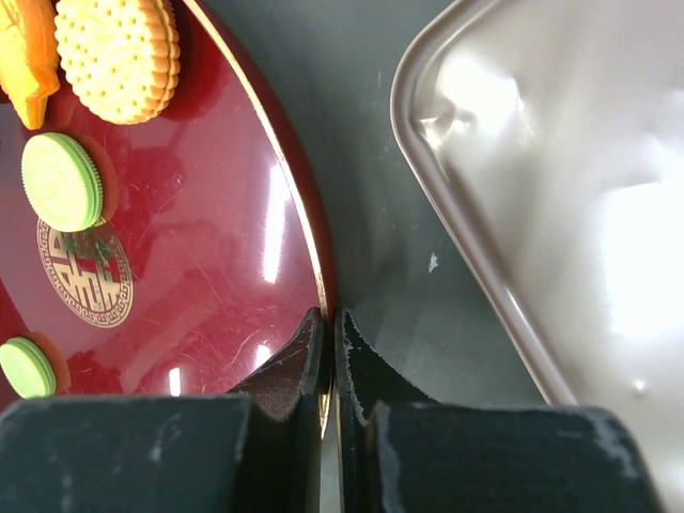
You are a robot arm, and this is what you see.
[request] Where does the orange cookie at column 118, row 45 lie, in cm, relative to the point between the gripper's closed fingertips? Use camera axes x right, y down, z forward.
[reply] (-6.9, -9.0, -1.5)
